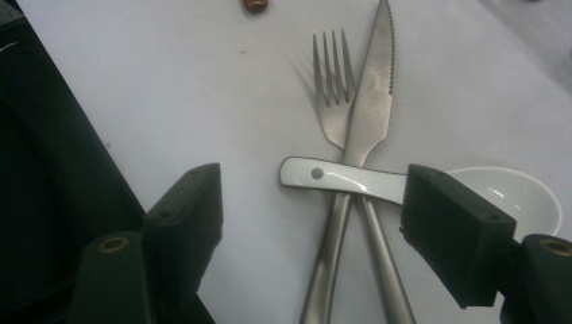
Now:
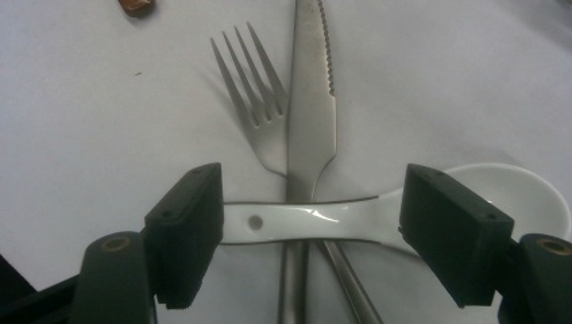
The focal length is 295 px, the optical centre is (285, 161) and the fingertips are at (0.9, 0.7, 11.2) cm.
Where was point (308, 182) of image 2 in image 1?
[359, 157]
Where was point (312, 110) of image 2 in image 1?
[373, 102]
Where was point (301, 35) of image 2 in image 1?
[373, 49]
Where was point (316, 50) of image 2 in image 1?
[383, 61]
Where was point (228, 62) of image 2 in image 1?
[321, 56]
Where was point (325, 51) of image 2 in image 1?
[390, 63]
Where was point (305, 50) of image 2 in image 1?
[375, 60]
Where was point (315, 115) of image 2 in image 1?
[374, 107]
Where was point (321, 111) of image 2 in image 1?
[380, 105]
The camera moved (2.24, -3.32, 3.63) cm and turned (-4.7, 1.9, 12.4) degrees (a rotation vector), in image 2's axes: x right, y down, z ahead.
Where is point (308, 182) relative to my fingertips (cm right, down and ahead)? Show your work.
Match in image 1: (359, 157)
Lens distortion: small
Corrected for the turn = (359, 157) rotated by (4.7, -1.9, -12.4) degrees = (344, 118)
Shift in y = 118 − 182 = -64 px
Pixels from centre = 118 − 161 = -43 px
Depth = (focal length × move down − pixels from centre × move ahead) ÷ shift = (295 × (-3.32) − (-43) × 3.63) ÷ (-64) = (-979.4 − (-156.09)) ÷ (-64) = -823.31 ÷ (-64) = 12.9 cm
Right of the camera = (x − centre x) × depth ÷ focal length = (308 − 285) × 12.9 ÷ 295 = 1.0 cm
Down from the camera = (y − centre y) × depth ÷ focal length = (182 − 161) × 12.9 ÷ 295 = 0.9 cm
Offset = (right, down, depth) − fingertips = (1.0, 0.9, 12.9) − (0.9, 0.7, 11.2) = (0.1, 0.2, 1.7) cm
Between the fingers? no
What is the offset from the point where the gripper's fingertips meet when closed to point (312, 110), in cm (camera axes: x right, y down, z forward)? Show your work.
Match in image 1: (373, 102)
Lens distortion: small
Corrected for the turn = (373, 102) rotated by (4.7, -1.9, -12.4) degrees = (347, 60)
Shift in y = 60 − 110 = -50 px
Pixels from centre = 60 − 161 = -101 px
Depth = (focal length × move down − pixels from centre × move ahead) ÷ shift = (295 × (-3.32) − (-101) × 3.63) ÷ (-50) = (-979.4 − (-366.63)) ÷ (-50) = -612.77 ÷ (-50) = 12.3 cm
Right of the camera = (x − centre x) × depth ÷ focal length = (312 − 285) × 12.3 ÷ 295 = 1.1 cm
Down from the camera = (y − centre y) × depth ÷ focal length = (110 − 161) × 12.3 ÷ 295 = -2.1 cm
Offset = (right, down, depth) − fingertips = (1.1, -2.1, 12.3) − (0.9, 0.7, 11.2) = (0.2, -2.8, 1.1) cm
Between the fingers? no
